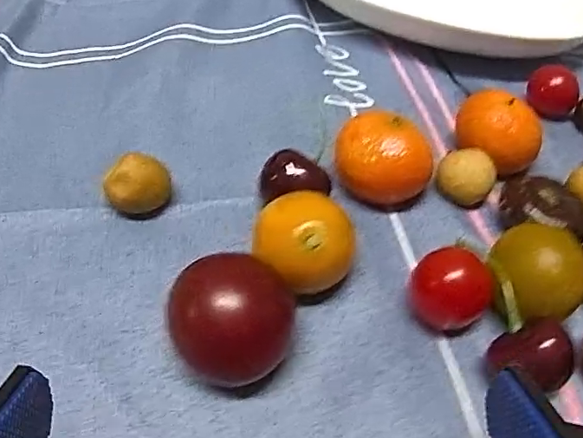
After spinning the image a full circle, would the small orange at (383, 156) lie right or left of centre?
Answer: right
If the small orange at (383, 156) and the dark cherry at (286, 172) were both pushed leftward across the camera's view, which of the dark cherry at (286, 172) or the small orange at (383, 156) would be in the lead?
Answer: the dark cherry
